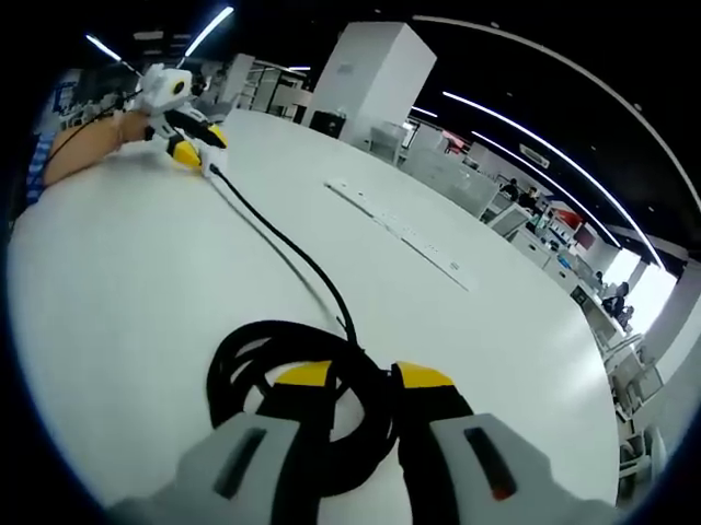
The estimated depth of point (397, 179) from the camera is 702 millimeters.
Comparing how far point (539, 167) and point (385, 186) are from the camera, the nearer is point (385, 186).
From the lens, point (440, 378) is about 89 millimeters away.
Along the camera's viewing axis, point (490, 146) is 4519 millimeters out.
